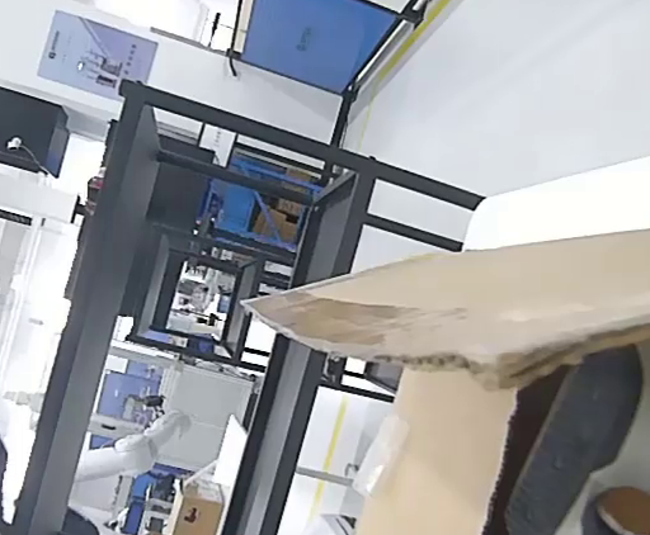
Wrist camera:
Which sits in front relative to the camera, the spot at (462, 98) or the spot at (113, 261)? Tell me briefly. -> Closer: the spot at (113, 261)
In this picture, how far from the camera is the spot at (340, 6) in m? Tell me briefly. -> Somewhere near 3.87 m.
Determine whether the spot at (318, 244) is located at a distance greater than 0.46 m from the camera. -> Yes
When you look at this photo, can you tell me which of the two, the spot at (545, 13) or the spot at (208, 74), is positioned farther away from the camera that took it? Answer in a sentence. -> I'd go with the spot at (208, 74).
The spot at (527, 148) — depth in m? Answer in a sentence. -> I'd estimate 2.04 m.
